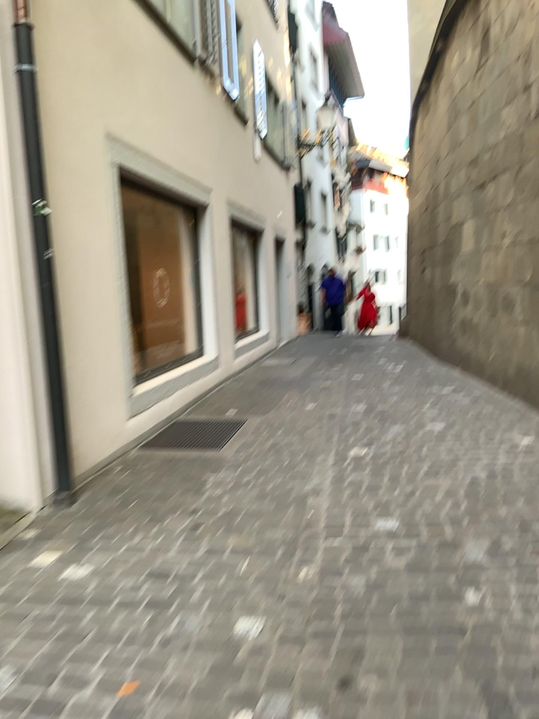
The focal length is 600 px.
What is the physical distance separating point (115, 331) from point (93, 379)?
1.49 feet

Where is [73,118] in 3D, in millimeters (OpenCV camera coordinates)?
(-1199, -1434, 3676)

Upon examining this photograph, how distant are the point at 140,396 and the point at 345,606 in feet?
9.89

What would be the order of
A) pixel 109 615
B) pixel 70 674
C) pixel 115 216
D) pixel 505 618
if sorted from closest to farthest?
pixel 70 674 → pixel 505 618 → pixel 109 615 → pixel 115 216

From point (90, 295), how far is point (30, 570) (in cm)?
190

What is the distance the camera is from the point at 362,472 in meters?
3.63

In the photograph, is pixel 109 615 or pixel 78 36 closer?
pixel 109 615

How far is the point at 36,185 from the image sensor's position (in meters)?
3.28

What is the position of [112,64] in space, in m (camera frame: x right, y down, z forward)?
(-1.12, -2.06, 4.30)

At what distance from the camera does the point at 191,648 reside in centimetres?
198

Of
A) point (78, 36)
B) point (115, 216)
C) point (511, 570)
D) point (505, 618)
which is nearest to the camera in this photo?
point (505, 618)

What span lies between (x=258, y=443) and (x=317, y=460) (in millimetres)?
618

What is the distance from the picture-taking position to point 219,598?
7.50ft

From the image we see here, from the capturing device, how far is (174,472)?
380cm

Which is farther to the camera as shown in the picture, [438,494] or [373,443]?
[373,443]

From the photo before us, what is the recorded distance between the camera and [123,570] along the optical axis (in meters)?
2.52

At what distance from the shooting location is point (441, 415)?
484 centimetres

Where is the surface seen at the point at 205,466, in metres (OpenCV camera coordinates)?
(-0.41, 0.75, 3.90)

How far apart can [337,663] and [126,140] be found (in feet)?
13.1

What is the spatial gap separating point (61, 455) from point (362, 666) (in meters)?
2.12

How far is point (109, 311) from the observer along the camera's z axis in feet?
13.6

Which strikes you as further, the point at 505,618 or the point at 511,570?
the point at 511,570

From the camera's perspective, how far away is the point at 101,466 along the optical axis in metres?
3.89
